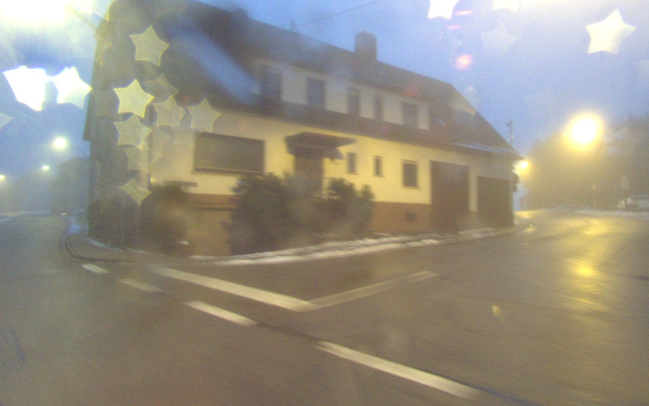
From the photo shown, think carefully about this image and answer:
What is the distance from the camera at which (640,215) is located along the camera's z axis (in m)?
37.5

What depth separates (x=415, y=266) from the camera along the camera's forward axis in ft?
33.4

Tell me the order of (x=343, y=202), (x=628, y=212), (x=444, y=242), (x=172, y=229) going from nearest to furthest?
(x=172, y=229) < (x=343, y=202) < (x=444, y=242) < (x=628, y=212)

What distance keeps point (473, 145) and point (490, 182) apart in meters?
2.65

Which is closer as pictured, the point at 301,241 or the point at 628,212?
the point at 301,241

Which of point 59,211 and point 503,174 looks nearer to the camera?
point 503,174

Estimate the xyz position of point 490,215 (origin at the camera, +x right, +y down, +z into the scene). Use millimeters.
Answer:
(9821, 736, 25127)

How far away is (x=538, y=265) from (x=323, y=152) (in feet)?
33.0

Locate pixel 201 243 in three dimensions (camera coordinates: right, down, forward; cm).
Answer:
(-427, 137, 1486)

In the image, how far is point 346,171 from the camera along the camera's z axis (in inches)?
732

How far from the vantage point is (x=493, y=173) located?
2542cm

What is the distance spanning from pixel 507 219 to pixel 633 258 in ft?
53.4

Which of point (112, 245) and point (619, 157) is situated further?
point (619, 157)

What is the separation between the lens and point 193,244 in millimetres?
12678

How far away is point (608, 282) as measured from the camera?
7.83 metres

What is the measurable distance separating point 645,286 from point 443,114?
16.9 m

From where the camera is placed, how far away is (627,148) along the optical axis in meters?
37.9

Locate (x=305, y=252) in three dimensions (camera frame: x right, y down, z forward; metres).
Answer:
(-0.61, 1.49, 13.43)

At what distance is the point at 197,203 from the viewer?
574 inches

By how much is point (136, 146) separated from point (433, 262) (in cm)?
987

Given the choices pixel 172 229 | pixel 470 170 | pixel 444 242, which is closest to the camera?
pixel 172 229

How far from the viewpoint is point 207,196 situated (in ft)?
48.7

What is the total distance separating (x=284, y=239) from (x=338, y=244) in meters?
1.87
